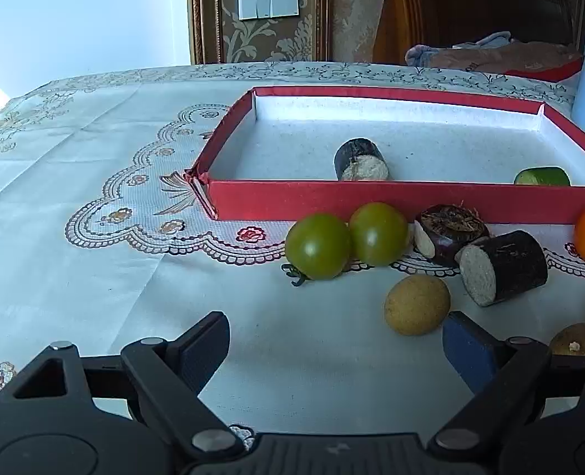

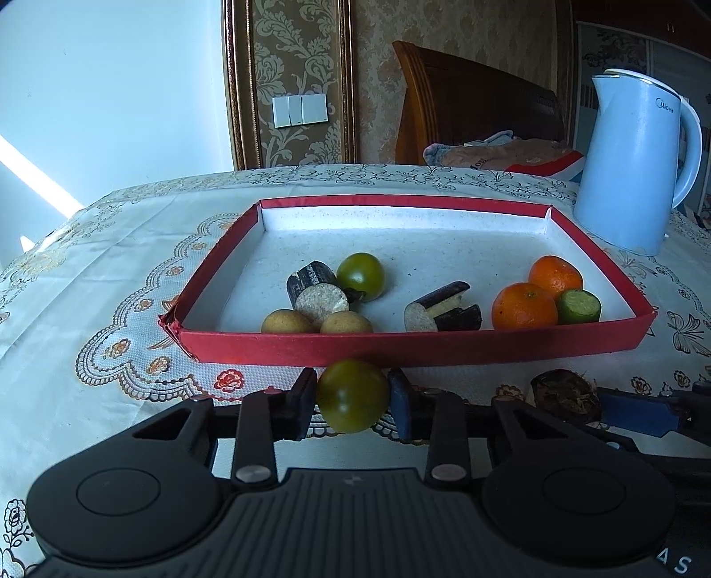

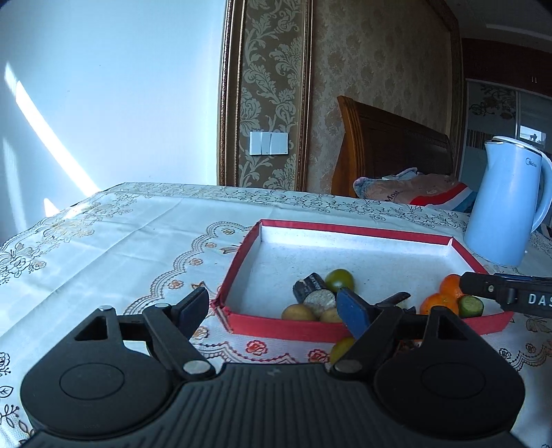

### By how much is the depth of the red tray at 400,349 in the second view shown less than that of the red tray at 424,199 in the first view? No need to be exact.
69 millimetres

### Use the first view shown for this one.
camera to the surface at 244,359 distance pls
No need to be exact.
Approx. 175 millimetres

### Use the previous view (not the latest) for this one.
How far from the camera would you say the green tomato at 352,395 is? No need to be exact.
Approx. 139 millimetres

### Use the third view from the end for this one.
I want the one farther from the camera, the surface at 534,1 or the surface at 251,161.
The surface at 534,1

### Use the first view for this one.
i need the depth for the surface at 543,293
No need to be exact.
Approx. 196 millimetres

